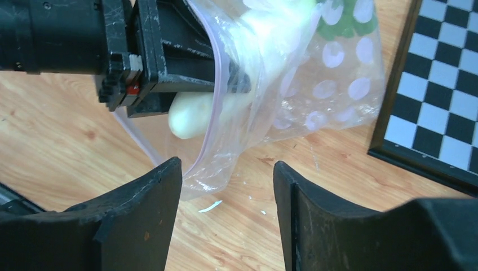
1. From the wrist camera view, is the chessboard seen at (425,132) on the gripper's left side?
No.
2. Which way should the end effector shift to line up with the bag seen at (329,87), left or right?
Right.
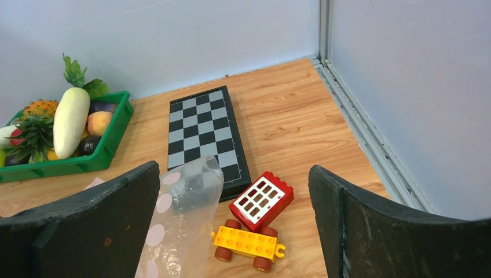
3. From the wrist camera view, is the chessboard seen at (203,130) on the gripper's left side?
Yes.
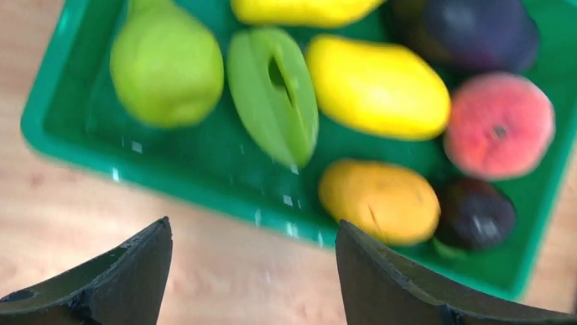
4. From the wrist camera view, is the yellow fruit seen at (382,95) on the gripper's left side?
No.
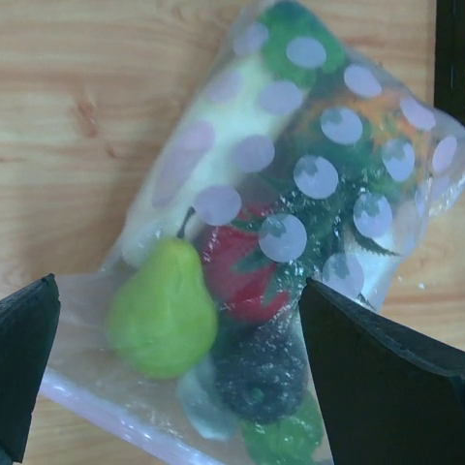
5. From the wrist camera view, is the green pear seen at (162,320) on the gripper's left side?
Yes.
